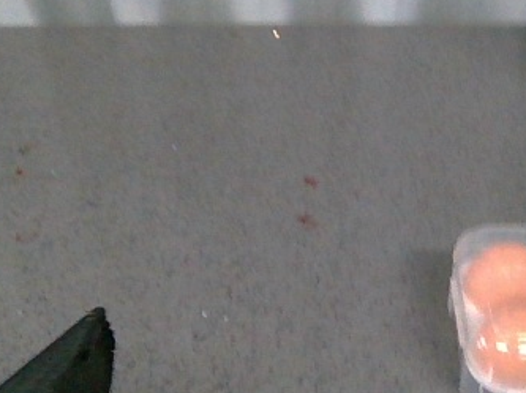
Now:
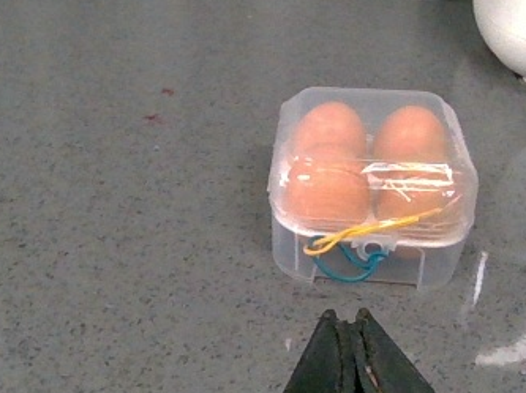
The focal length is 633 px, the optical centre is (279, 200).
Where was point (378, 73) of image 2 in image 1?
[508, 139]
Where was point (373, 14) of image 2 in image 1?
[484, 51]
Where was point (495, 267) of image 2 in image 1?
out of view
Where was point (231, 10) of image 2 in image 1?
[341, 58]
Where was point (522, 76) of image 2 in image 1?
out of view
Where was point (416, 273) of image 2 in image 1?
out of view
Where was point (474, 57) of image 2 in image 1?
out of view
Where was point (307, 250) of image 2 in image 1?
out of view
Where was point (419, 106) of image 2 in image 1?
out of view
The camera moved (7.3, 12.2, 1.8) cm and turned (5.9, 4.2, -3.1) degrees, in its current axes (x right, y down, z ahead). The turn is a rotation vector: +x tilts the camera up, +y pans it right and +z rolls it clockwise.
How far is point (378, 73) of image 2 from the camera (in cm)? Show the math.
Same point in image 1: (508, 139)
Lens distortion: small
Without the rotation = (508, 139) rotated by (-5.9, -4.2, 3.1) degrees = (457, 216)
Disparity in y = 216 − 73 = 143 px
Pixels from centre = 216 − 200 = 16 px
Depth = (focal length × move down − pixels from centre × move ahead) / disparity = (633 × 12.2 − 16 × 1.8) / 143 = (7722.6 − 28.8) / 143 = 7693.8 / 143 = 53.8 cm
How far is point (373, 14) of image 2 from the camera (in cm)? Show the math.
Same point in image 1: (484, 51)
Lens distortion: small
Without the rotation = (484, 51) rotated by (-5.9, -4.2, 3.1) degrees = (436, 130)
Disparity in y = 130 − 14 = 116 px
Pixels from centre = 130 − 200 = -70 px
Depth = (focal length × move down − pixels from centre × move ahead) / disparity = (633 × 12.2 − (-70) × 1.8) / 116 = (7722.6 − (-126)) / 116 = 7848.6 / 116 = 67.7 cm
